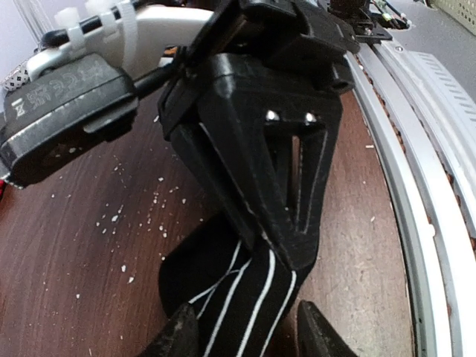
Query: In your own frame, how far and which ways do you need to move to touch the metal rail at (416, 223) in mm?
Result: Right: 102 mm / up: 13 mm / forward: 43 mm.
